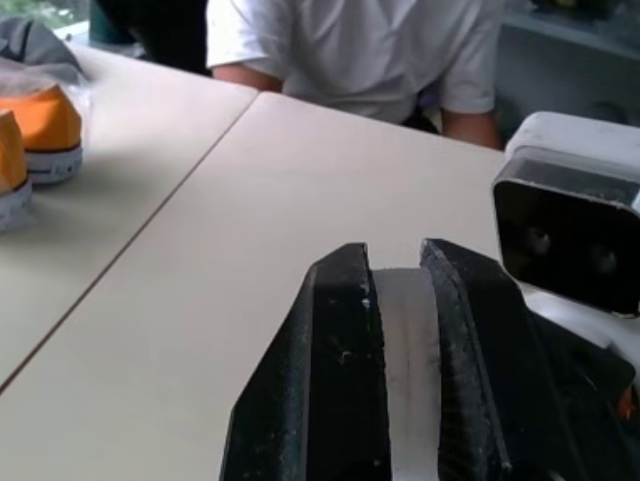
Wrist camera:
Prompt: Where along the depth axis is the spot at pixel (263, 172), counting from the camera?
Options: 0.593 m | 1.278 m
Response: 0.593 m

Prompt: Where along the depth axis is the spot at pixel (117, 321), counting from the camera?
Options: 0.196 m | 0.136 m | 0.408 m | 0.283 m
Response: 0.408 m

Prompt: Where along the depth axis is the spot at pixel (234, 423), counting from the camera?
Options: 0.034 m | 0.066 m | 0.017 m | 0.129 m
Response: 0.066 m

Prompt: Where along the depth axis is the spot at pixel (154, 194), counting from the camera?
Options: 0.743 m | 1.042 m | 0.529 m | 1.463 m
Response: 0.529 m

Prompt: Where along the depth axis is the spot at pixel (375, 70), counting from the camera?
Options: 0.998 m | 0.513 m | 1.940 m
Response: 0.998 m

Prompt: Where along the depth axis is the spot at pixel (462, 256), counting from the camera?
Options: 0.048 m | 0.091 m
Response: 0.091 m

